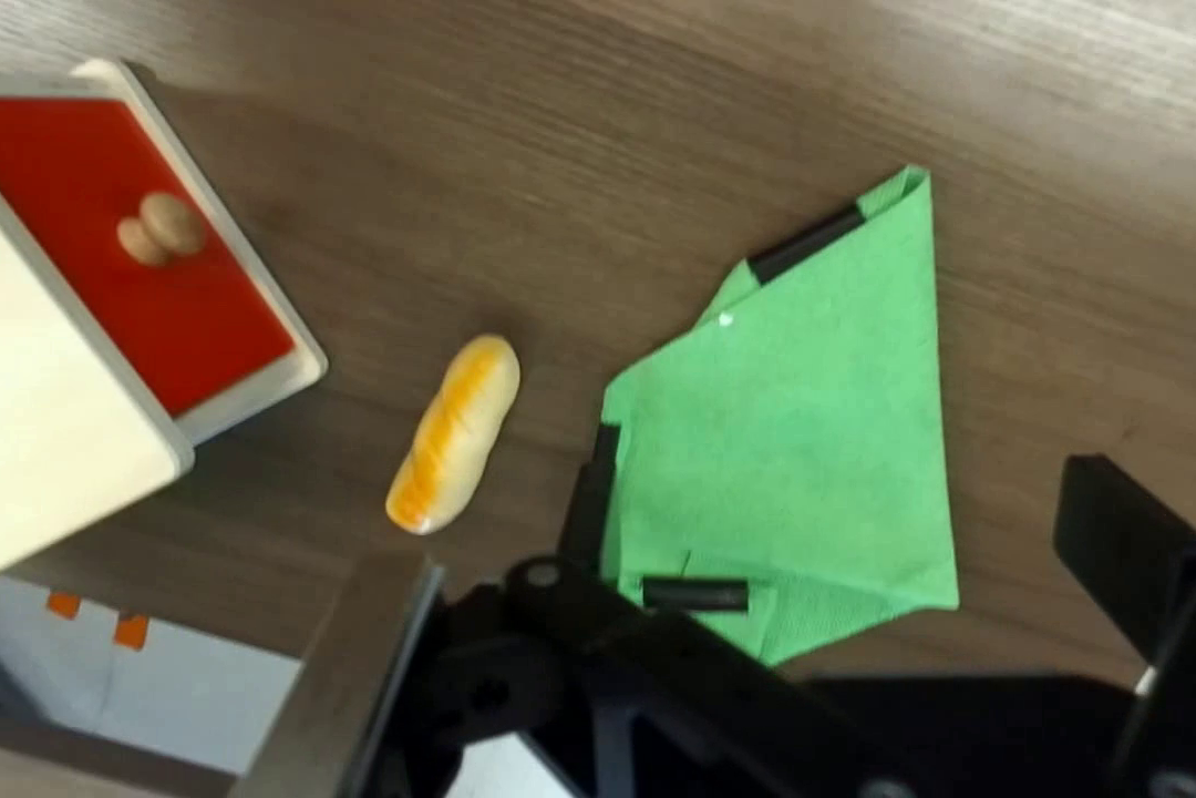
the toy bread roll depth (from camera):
35.0 cm
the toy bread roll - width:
3.4 cm
